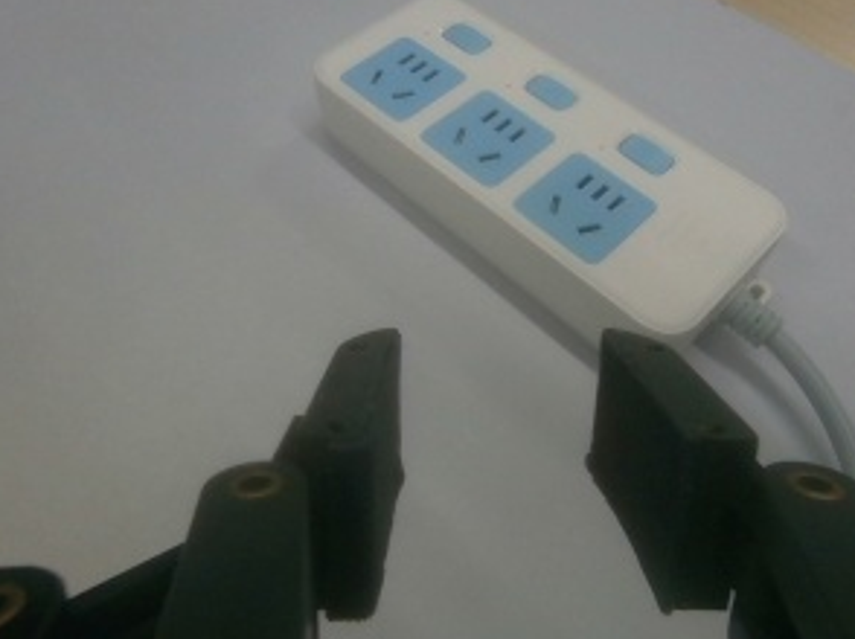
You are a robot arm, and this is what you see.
Q1. If you cropped inward from the left edge of this photo, which would be cut off first, the small blue switch button at (460,36) or the power strip? Answer in JSON.
A1. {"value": "the small blue switch button"}

Q2. If you kept only the pixel columns with index above width / 2, would the power strip still be visible? Answer in JSON.
A2. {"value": "yes"}

